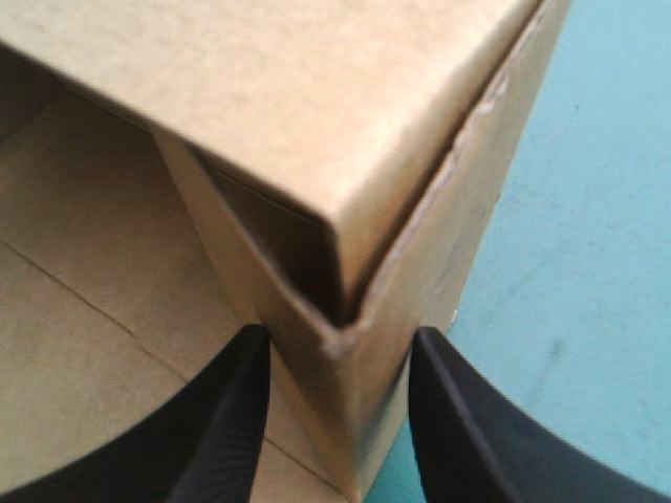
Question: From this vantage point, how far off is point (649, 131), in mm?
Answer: about 281 millimetres

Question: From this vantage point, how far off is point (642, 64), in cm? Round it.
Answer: about 30 centimetres

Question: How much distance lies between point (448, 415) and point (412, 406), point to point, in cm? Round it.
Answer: about 3 centimetres

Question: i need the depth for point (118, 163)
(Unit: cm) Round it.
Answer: about 30 centimetres

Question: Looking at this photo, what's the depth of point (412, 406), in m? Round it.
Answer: about 0.11 metres

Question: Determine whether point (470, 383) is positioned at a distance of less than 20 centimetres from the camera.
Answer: yes

